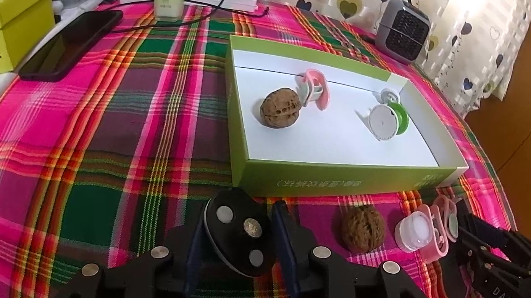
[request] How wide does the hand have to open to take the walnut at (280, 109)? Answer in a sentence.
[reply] Measured across, the walnut at (280, 109) comes to 3.0cm.
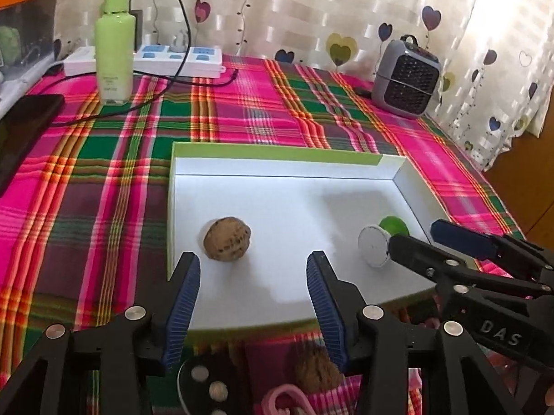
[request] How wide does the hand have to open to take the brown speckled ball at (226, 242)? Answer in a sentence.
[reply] Measured across, the brown speckled ball at (226, 242) comes to 2.8cm.
